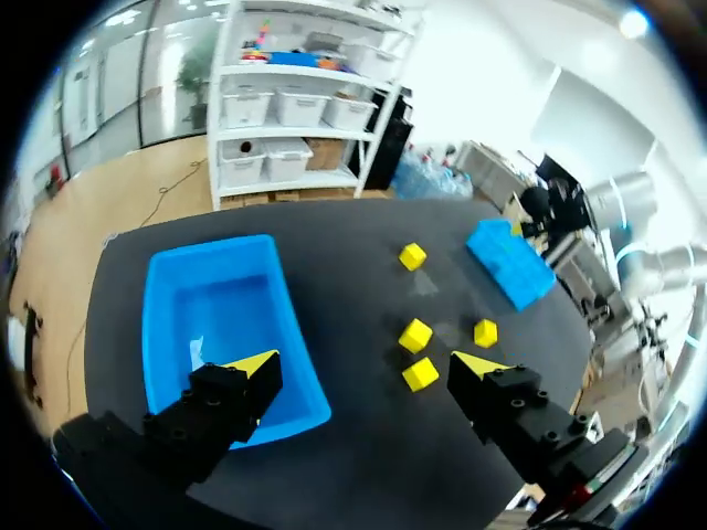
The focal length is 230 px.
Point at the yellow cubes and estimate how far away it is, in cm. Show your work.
Position in the image: (414, 334)
Opposite edges: (408, 349), (424, 324)
Apparent span = √((424 − 408)² + (349 − 324)²) = 30 px
Physical span ≈ 4.1 cm
Distance = focal length × physical span ÷ apparent span = 230 × 4.1 ÷ 30 = 31.4 cm
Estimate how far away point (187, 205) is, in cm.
123.2
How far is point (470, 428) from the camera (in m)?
0.25
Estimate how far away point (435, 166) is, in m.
1.85
